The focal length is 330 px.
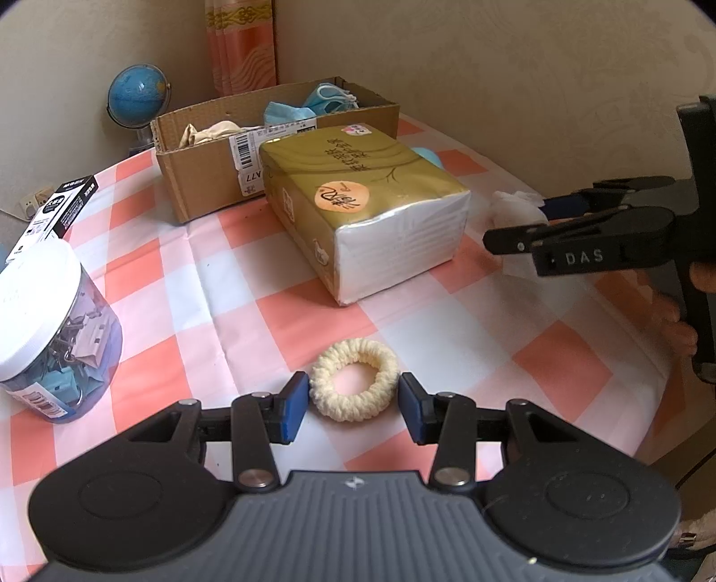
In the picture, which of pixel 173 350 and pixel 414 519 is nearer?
pixel 414 519

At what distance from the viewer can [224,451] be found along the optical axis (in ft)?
0.461

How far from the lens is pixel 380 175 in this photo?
0.617ft

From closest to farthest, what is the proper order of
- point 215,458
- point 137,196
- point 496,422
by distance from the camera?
point 496,422
point 215,458
point 137,196

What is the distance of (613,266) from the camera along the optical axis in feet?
0.410

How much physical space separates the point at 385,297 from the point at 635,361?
0.189 metres

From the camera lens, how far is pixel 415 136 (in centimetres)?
37.7

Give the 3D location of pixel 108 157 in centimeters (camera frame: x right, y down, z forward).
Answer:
(-89.8, -52.3, 88.9)

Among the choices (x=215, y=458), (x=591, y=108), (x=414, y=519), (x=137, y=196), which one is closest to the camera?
(x=414, y=519)

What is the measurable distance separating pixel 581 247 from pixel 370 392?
12.6 centimetres

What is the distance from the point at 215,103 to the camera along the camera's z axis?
0.979 ft

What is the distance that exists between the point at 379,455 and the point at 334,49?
0.661 metres

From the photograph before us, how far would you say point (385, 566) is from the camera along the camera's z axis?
0.039m

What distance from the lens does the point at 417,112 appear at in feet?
1.375

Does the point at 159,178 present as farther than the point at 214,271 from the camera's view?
Yes

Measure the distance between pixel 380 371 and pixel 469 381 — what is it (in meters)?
0.053

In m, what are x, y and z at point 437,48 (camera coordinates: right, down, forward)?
(0.108, -0.325, 0.329)

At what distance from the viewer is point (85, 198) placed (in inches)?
11.65

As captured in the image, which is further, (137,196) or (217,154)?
(137,196)

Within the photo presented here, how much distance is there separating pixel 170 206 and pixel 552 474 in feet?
1.109

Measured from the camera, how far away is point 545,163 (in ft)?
0.958

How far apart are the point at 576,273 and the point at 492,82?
0.285m

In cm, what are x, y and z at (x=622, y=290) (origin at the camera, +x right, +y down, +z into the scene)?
(22.7, -0.9, 21.4)
